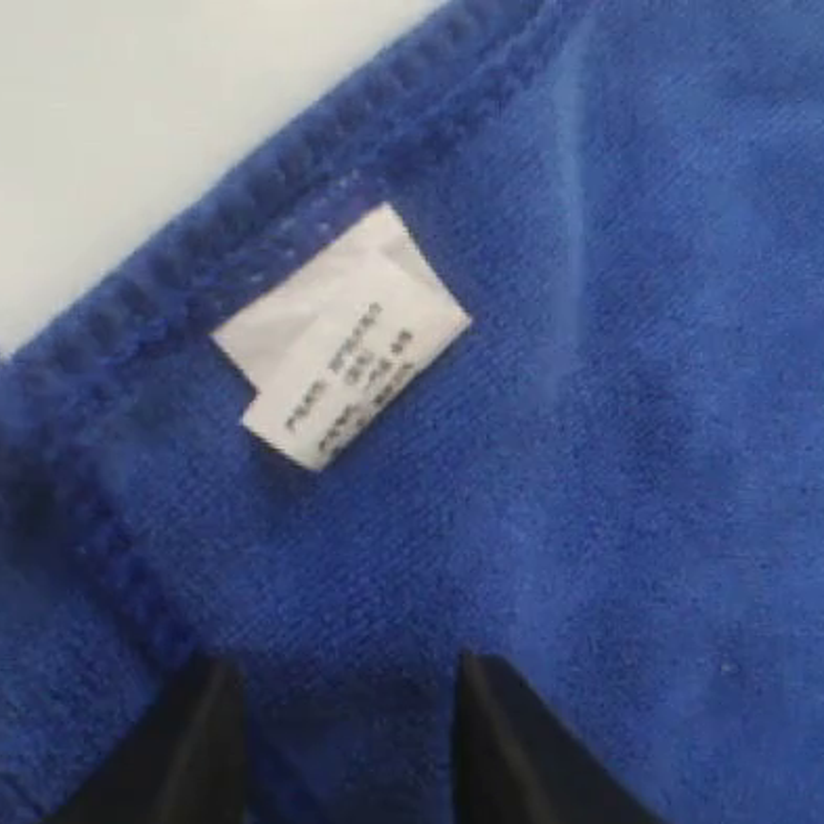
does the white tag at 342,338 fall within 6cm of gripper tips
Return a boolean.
True

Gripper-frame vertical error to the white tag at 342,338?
Up by 4.3cm

